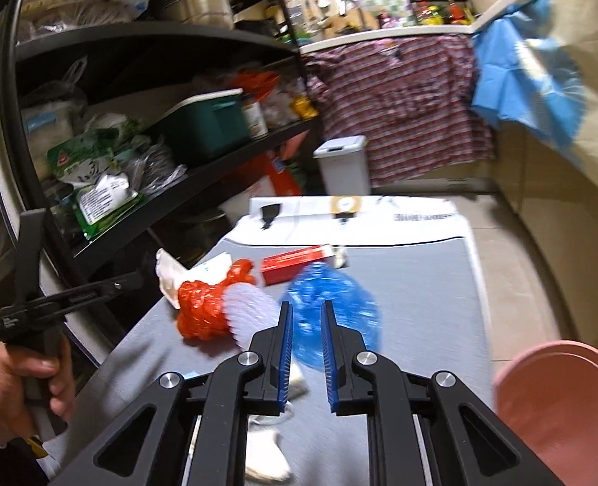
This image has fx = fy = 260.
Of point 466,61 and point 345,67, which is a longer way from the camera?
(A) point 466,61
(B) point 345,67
(B) point 345,67
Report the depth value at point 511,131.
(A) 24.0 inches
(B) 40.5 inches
(A) 24.0 inches
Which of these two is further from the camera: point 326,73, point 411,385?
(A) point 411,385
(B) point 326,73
(B) point 326,73
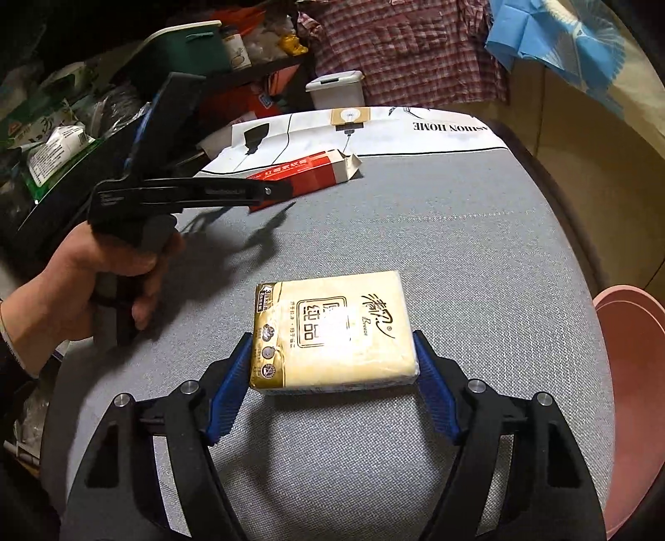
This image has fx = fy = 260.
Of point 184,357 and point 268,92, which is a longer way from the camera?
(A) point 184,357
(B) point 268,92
(B) point 268,92
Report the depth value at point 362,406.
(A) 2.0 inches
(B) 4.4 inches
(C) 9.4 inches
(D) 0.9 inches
(B) 4.4 inches
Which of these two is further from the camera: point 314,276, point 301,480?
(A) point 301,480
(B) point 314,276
(B) point 314,276
